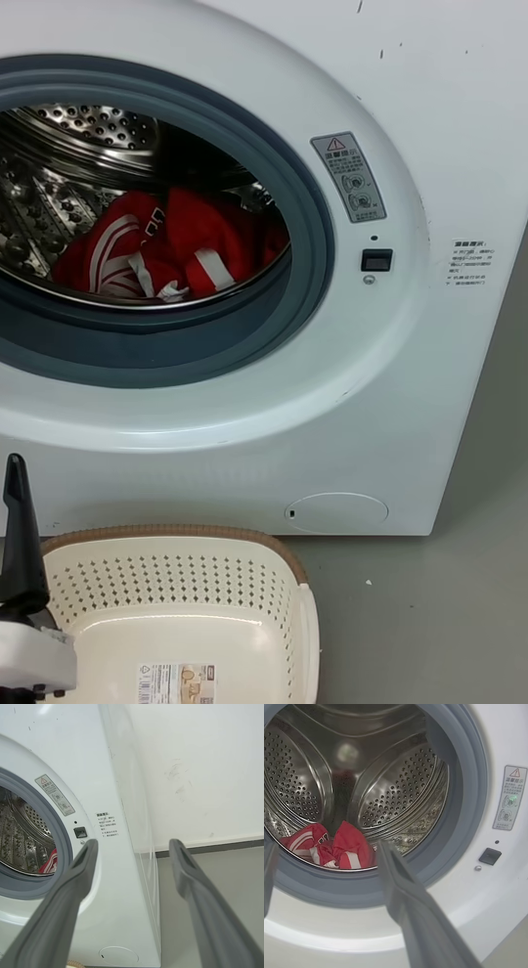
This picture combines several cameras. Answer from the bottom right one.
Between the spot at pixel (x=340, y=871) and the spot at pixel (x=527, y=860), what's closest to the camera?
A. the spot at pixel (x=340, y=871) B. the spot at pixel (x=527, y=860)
B

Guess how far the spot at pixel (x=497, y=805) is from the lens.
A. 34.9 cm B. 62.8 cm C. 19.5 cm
A

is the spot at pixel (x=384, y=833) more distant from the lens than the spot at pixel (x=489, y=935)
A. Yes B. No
A

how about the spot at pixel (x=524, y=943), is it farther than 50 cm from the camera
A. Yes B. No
A

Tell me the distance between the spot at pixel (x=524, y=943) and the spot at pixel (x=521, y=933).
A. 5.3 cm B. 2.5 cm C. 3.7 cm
A

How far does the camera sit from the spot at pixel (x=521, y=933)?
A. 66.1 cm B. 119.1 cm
B

